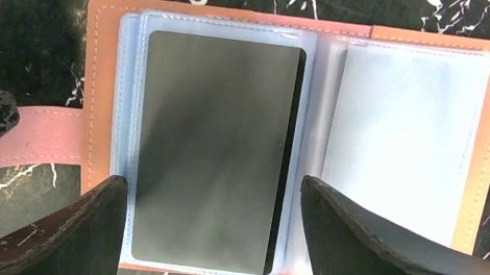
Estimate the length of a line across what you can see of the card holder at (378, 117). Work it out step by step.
True size ≈ 13.6 cm
Opposite edges: (111, 134), (465, 178)
Size in the image = √((465 − 111)² + (178 − 134)²) = 357 px
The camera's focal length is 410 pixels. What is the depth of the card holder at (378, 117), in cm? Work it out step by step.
Depth = focal length × true size / size in the image = 410 × 13.6 / 357 = 15.6 cm
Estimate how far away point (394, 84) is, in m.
0.15
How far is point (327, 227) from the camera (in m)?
0.11
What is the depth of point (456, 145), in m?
0.15
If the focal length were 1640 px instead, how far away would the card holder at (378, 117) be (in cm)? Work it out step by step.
Depth = focal length × true size / size in the image = 1640 × 13.6 / 357 = 62.5 cm
